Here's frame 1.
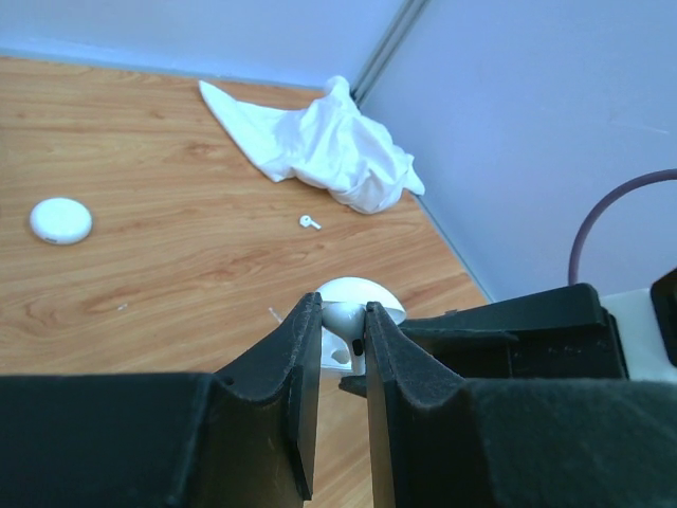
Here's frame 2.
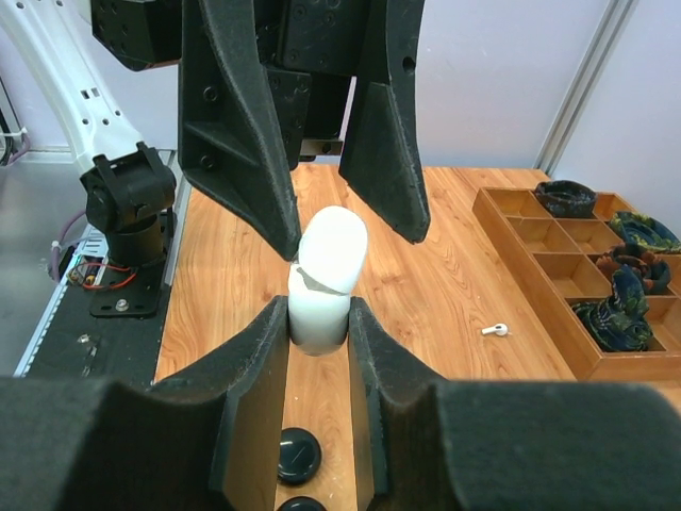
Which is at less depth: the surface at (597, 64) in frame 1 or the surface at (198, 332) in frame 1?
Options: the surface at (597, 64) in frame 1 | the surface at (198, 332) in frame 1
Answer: the surface at (198, 332) in frame 1
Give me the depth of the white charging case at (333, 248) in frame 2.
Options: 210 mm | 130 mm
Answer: 130 mm
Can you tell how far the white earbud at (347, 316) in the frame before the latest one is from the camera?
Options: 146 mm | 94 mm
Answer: 146 mm
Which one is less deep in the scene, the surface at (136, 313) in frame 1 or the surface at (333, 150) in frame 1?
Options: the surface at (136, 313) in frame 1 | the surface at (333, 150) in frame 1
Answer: the surface at (136, 313) in frame 1
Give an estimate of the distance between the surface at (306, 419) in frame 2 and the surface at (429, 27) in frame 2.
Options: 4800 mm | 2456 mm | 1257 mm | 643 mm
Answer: 643 mm
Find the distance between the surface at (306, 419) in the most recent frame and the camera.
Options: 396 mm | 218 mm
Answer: 396 mm
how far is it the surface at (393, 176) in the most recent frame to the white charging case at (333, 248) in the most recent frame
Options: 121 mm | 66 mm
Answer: 66 mm
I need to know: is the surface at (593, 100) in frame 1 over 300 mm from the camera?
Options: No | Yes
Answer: Yes
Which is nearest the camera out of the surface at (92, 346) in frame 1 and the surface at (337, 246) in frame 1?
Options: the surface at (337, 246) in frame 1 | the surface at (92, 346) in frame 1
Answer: the surface at (92, 346) in frame 1
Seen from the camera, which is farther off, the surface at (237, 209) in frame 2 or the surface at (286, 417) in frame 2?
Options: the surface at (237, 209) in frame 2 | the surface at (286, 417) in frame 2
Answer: the surface at (286, 417) in frame 2
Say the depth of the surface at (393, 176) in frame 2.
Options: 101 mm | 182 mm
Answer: 182 mm
